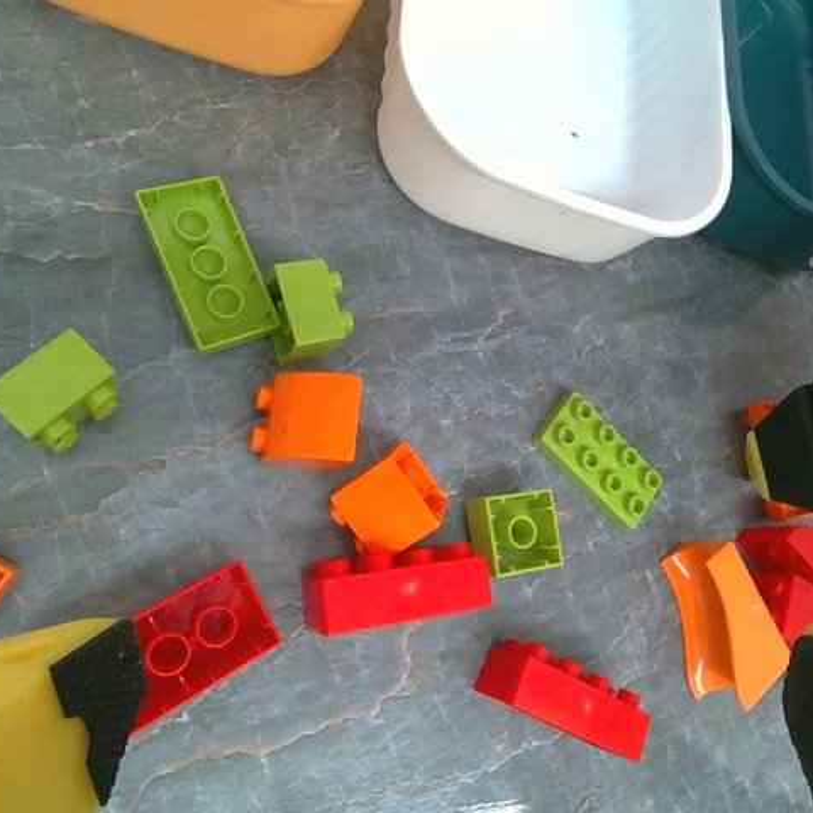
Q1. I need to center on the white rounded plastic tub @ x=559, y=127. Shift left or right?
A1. Right.

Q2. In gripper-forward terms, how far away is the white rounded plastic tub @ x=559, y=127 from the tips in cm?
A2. Around 31.1 centimeters.

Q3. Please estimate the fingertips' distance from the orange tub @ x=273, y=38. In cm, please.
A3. Around 25.0 centimeters.

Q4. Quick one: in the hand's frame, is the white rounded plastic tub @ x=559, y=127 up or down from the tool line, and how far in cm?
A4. 5.3 centimeters up.

